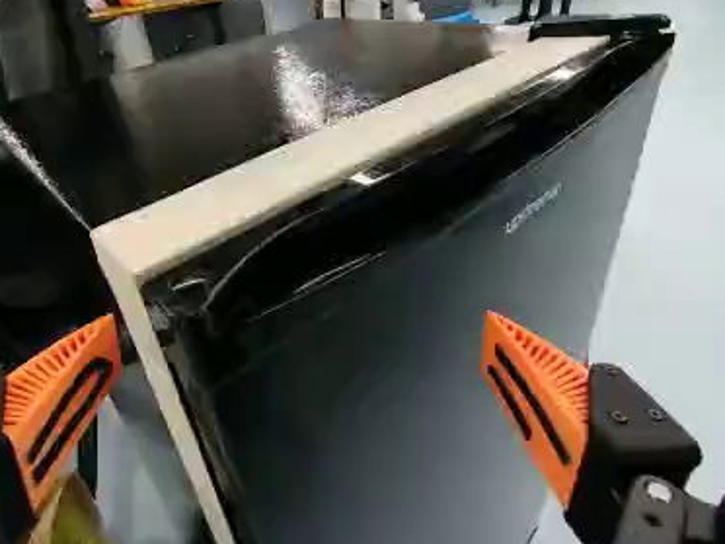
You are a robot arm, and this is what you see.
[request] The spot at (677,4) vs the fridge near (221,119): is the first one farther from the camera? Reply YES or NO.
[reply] YES
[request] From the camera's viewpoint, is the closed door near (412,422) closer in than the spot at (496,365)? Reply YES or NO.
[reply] NO
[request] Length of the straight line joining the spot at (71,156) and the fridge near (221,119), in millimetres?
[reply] 95mm
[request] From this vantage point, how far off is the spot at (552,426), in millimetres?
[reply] 145mm
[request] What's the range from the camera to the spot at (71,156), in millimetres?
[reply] 254mm
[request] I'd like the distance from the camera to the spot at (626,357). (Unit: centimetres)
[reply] 116.3cm
